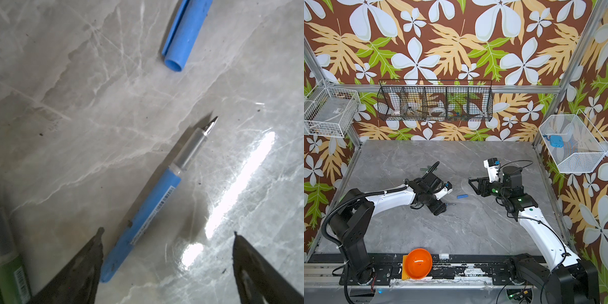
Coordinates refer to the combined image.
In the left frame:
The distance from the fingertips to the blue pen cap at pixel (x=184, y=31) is 12.0 cm.
